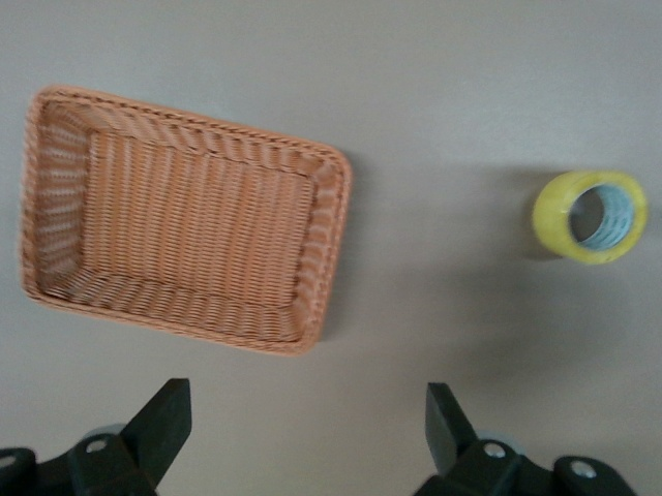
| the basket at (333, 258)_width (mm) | 246 |
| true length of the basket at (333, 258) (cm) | 34.5 |
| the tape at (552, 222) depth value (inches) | 18.8 |
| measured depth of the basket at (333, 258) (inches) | 17.6 |
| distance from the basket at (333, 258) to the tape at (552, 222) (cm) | 26.8 |
